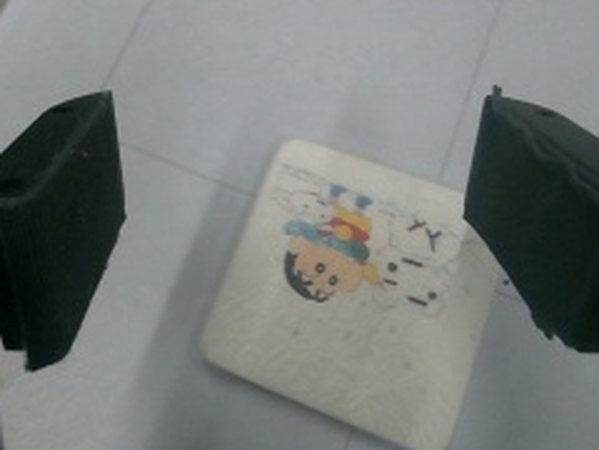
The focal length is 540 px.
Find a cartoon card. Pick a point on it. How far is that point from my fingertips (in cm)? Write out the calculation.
Where the fingertips would meet: pixel (283, 159), depth ≈ 10.8 cm
Cartoon card: pixel (350, 291), depth ≈ 12.2 cm
Ahead = object depth - fingertip depth = 12.2 - 10.8 = 1.4 cm
Right of the fingertips ≈ 1.6 cm
Down from the fingertips ≈ 2.9 cm
Straight-line distance = √(ahead² + right² + down²) = √(1.4² + 1.6² + 2.9²) = 3.6 cm
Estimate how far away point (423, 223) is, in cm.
12.5
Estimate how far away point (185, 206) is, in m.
0.137
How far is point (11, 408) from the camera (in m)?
0.127
